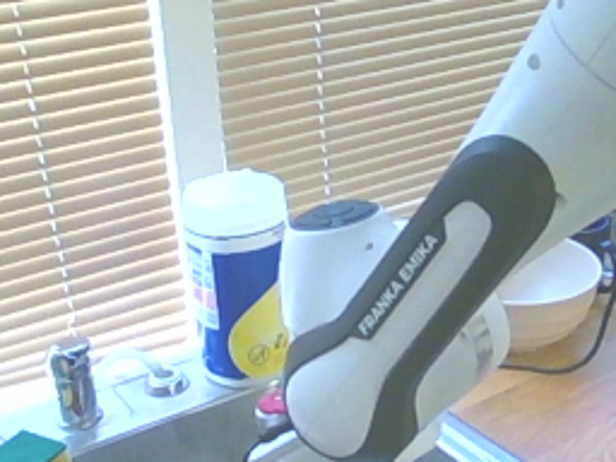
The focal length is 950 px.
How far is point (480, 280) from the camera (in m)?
0.516
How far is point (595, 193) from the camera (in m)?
0.500
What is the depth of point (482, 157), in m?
0.501
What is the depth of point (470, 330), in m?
0.642
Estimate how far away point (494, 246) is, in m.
0.505
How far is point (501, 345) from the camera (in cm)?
66.7
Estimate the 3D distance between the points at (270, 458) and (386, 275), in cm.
24.5
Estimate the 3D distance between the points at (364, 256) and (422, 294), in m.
0.145
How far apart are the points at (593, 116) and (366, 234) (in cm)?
23.1
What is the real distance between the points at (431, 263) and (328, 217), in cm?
18.5
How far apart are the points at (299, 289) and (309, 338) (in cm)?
9.8
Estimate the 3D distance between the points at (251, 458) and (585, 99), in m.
0.384
